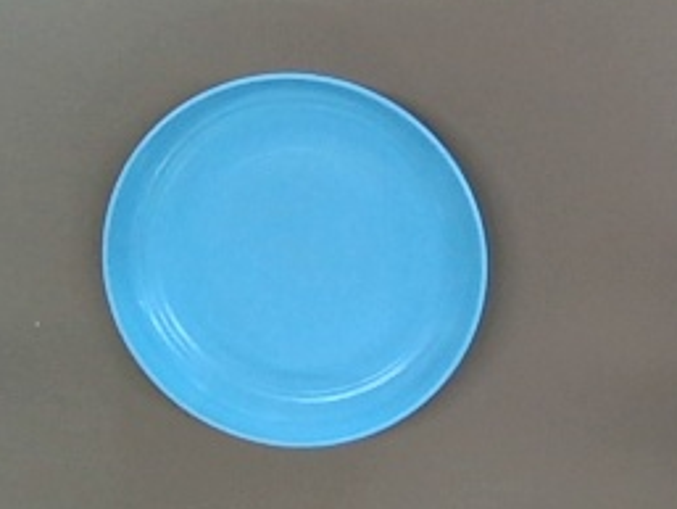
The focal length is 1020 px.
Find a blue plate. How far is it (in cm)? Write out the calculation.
Location: (293, 230)
Edges: (104, 261), (486, 261)
Apparent size = 486 - 104 = 382 px
Actual size: about 20.0 cm
Depth = focal length * actual size / apparent size = 1020 * 20.0 / 382 = 53.4 cm
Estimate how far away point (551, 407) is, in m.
0.564
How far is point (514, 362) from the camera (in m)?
0.559
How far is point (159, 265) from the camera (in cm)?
54.2
